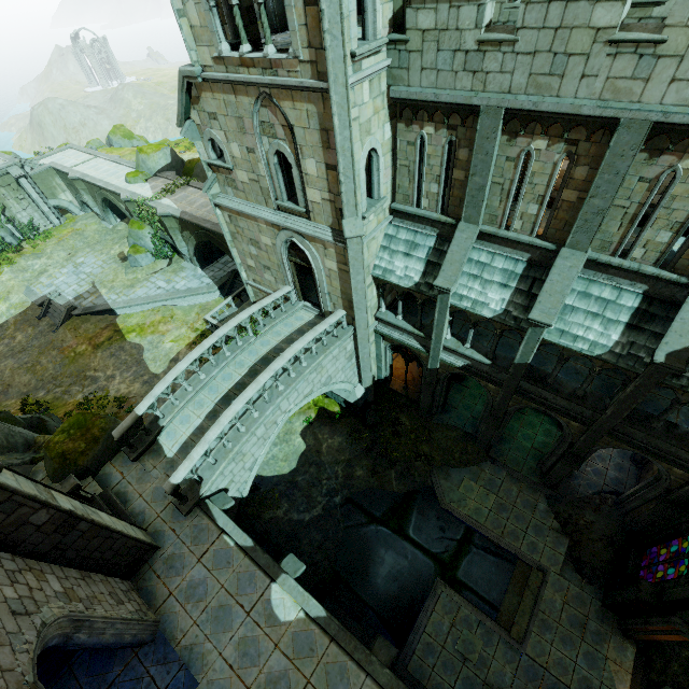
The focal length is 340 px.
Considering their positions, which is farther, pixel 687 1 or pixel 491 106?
pixel 491 106

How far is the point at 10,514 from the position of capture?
6.58m

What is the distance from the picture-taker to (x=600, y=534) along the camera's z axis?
14.7m

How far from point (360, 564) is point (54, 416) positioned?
19325 mm

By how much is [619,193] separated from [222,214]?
1458 cm

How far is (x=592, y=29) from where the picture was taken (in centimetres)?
710

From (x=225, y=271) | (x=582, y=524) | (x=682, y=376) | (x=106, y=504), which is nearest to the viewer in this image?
(x=682, y=376)

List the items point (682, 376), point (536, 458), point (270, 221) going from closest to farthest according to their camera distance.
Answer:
point (682, 376)
point (270, 221)
point (536, 458)

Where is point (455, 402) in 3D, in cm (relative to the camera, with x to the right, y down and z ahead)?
(628, 325, 1942)

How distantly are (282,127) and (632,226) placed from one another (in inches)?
407

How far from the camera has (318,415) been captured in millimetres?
19578

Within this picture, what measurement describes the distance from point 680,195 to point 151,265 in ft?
105

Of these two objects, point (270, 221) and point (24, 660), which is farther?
point (270, 221)

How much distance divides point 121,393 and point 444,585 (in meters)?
21.3

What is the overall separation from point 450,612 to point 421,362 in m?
10.2

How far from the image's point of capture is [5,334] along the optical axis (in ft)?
87.4

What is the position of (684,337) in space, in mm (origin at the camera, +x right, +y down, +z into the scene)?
(8873, -183, 9000)

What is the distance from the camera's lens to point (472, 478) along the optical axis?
1688 centimetres

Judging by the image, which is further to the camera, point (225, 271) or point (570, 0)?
point (225, 271)

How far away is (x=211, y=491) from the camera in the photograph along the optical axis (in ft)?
38.6

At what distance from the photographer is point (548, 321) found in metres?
10.3

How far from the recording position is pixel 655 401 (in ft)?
42.1

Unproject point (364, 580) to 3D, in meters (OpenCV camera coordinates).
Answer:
(0.86, 10.22, 14.90)
